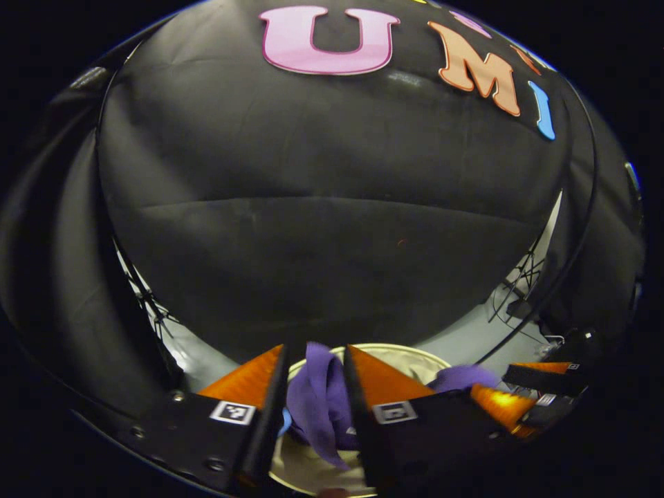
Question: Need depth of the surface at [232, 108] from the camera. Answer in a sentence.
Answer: From where the picture was taken, the surface at [232, 108] is about 27.7cm away.

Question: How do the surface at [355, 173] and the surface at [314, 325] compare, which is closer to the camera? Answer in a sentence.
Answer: Of the surface at [355, 173] and the surface at [314, 325], the one in front from the camera's view is the surface at [355, 173].

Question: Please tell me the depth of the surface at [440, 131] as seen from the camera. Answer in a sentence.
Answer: The distance between the lens and the surface at [440, 131] is 36.6cm.

